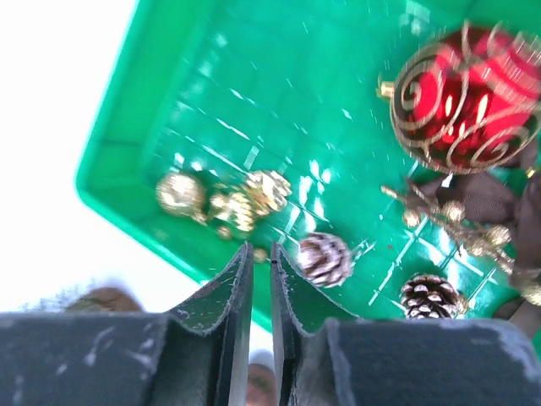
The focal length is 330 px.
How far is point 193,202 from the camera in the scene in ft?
0.85

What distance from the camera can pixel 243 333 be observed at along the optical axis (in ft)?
0.28

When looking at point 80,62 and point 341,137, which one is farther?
point 80,62

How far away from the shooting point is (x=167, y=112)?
27.8 cm

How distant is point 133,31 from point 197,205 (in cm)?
12.7

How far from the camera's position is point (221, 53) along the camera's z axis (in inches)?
10.20

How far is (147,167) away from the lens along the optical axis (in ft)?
0.96

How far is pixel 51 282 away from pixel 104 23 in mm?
266

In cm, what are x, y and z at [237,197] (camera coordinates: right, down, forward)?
(-2.4, -0.6, 24.4)

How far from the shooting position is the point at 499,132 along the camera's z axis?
0.16 meters

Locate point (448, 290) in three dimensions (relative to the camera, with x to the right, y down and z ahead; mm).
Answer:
(116, 55, 214)

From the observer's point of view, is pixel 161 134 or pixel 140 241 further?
pixel 161 134

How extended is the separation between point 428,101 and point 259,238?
0.523ft

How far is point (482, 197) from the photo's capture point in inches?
8.40

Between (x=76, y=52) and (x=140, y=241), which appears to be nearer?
(x=140, y=241)

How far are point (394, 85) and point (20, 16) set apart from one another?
0.34 m

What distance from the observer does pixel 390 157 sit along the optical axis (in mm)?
236

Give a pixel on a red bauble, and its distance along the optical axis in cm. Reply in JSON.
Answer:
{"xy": [463, 89], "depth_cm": 15.5}
